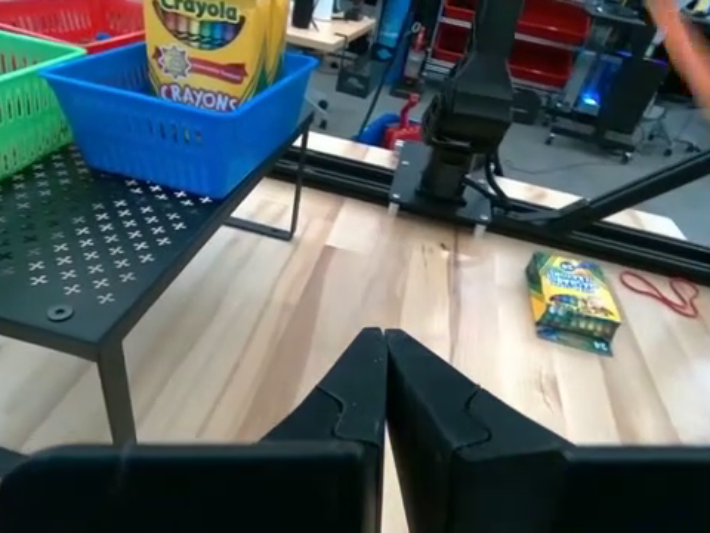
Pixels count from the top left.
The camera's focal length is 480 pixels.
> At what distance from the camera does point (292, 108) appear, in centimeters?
It's about 33.5 cm away.
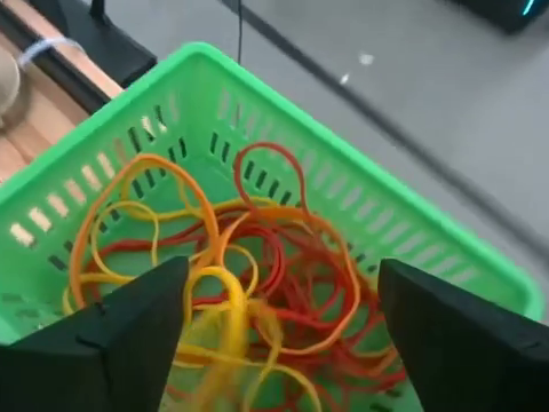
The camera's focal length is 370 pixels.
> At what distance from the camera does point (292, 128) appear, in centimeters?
It's about 13.7 cm away.
